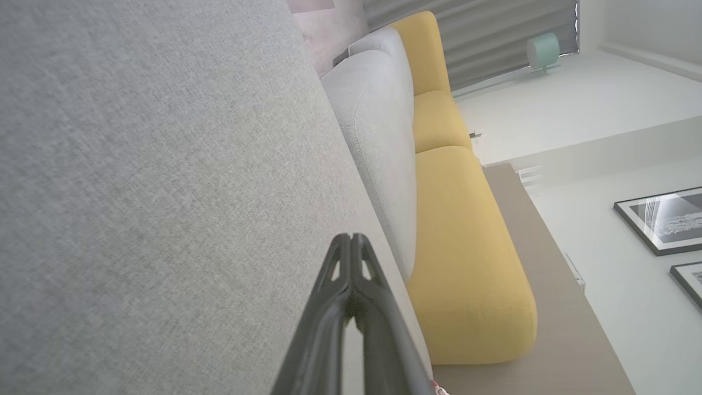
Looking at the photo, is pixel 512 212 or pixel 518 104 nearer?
pixel 512 212

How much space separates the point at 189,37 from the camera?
179mm

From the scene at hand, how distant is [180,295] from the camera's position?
0.448ft

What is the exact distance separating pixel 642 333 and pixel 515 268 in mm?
762

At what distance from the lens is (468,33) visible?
10.925 feet

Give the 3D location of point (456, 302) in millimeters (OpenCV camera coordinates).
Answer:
(315, 313, 848)

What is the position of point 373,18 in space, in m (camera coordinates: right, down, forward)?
(0.251, -2.015, 3.385)

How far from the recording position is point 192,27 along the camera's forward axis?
18.3 cm

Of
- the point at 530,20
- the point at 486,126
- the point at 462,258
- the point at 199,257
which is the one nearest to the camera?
the point at 199,257

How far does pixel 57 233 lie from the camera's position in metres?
0.10

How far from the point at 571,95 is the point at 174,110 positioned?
121.56 inches

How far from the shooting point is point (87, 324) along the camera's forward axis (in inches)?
4.03

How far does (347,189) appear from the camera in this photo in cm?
36.6

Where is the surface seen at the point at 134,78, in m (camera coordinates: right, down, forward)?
(-0.104, -0.058, 0.140)

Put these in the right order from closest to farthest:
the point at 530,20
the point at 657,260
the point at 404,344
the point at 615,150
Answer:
1. the point at 404,344
2. the point at 657,260
3. the point at 615,150
4. the point at 530,20

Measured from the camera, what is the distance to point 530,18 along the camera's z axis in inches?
124.59

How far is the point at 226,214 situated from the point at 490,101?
3232 millimetres

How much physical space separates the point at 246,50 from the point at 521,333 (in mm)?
979

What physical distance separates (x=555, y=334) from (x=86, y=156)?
1267mm

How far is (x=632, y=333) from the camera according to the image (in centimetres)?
111.3

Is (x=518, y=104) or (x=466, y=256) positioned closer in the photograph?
(x=466, y=256)

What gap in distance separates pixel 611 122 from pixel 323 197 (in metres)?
2.43

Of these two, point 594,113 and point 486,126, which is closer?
point 594,113
